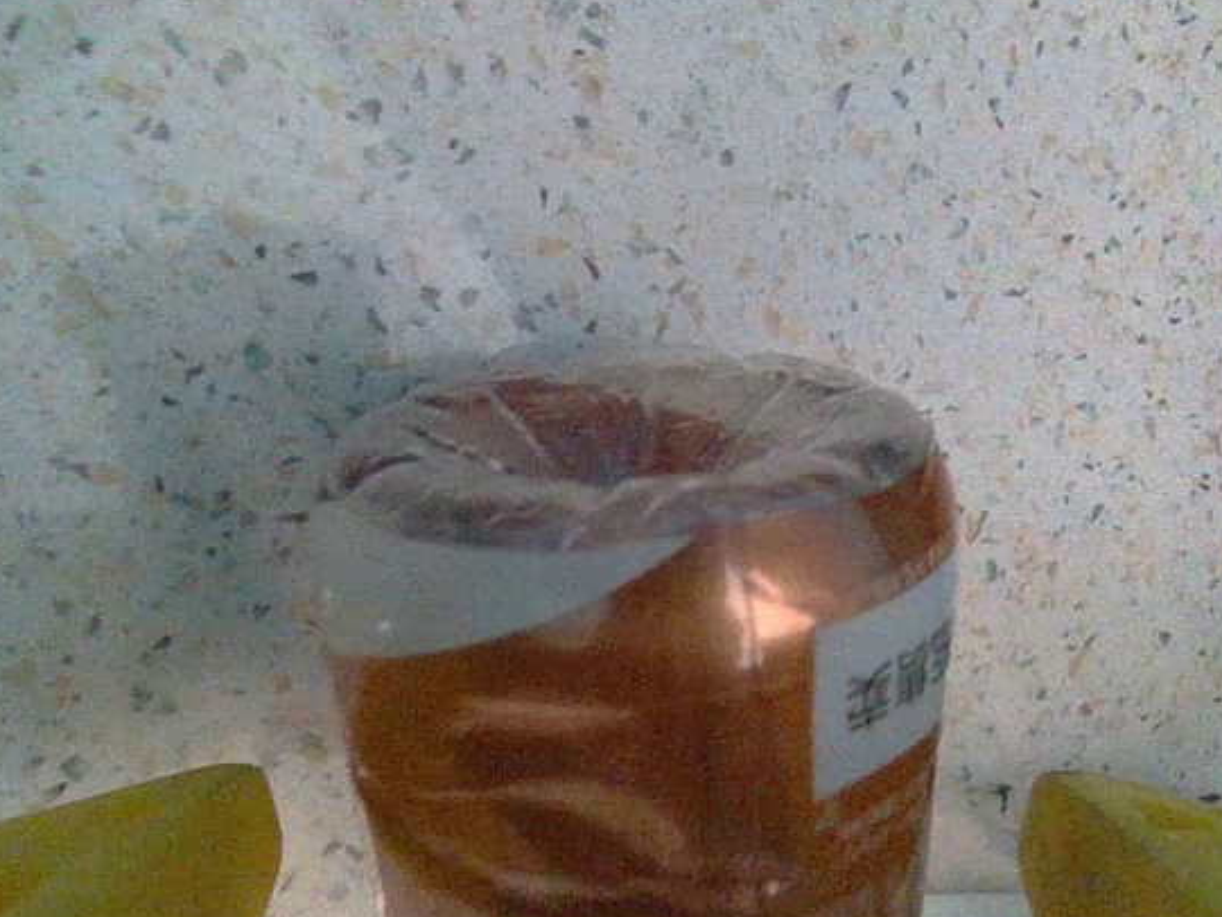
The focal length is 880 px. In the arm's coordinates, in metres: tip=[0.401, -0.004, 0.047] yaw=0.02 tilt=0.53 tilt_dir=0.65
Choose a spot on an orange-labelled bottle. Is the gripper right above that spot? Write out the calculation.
Orange-labelled bottle: pixel (635, 721)
Spot straight below the gripper: (646, 814)
Error right in the picture ≈ -0.011 m
Error up in the picture ≈ 0.021 m
Picture right, in the arm's axes = (cos(yaw), sin(yaw)) = (cos(0.02), sin(0.02)) = (1.000, 0.020)
Picture up, in the arm's axes = (-sin(yaw), cos(yaw)) = (-0.020, 1.000)
Move = error right × picture right + error up × picture up = -0.011 × (1.000, 0.020) + 0.021 × (-0.020, 1.000) = (-0.011, 0.021) m
Target = tip + move = (0.401, -0.004) + (-0.011, 0.021) = (0.390, 0.017) m
Length of the move = √((-0.011)² + 0.021²) = 0.024 m
Lined up (within 0.02 m)? 0.024 ≥ 0.02, so no
